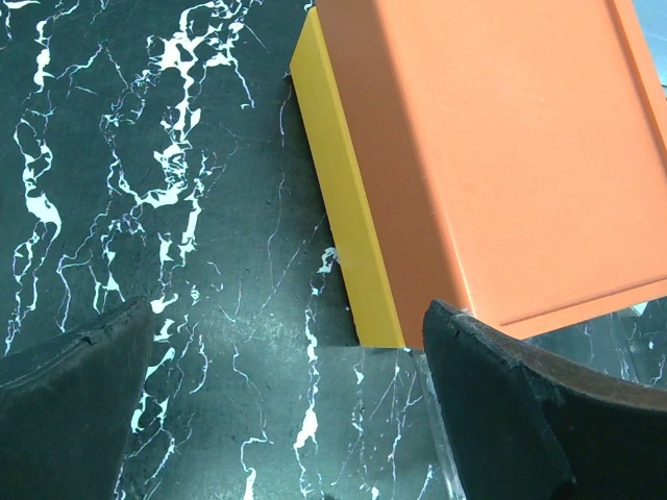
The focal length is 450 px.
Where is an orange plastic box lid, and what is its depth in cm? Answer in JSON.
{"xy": [540, 216], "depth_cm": 22.2}
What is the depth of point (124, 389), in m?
0.124
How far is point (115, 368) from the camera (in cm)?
11.7
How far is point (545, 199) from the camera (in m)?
0.225
